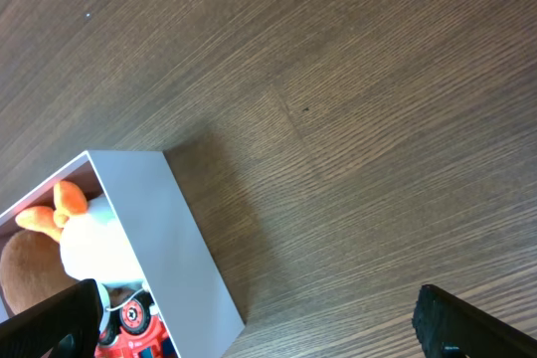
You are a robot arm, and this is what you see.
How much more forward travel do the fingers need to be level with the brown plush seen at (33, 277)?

15.2 cm

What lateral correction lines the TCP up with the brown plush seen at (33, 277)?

20.9 cm to the left

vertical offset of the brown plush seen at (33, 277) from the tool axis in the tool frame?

13.1 cm down

